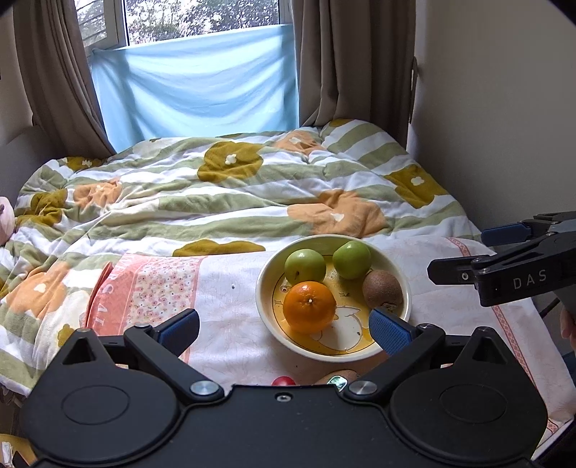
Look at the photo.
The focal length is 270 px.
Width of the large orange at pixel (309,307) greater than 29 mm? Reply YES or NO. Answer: YES
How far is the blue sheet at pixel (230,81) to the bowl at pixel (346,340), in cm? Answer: 143.2 cm
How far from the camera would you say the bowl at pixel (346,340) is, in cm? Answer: 30.9 cm
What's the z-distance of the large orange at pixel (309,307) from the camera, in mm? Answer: 289 mm
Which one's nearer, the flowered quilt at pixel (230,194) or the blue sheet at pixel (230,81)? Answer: The flowered quilt
